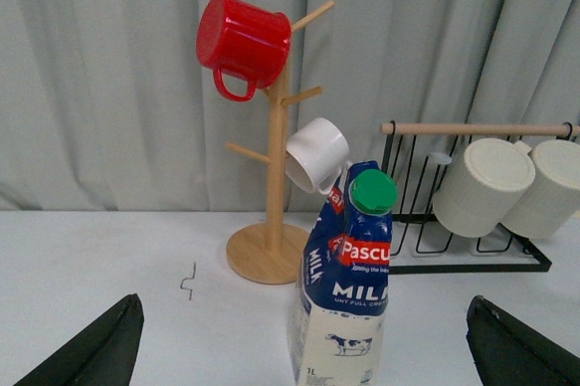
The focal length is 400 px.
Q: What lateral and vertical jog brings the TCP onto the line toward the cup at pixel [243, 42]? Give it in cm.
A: Left: 2.5 centimeters, then up: 2.6 centimeters
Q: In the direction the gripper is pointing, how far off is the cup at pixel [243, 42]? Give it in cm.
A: ~31.0 centimeters
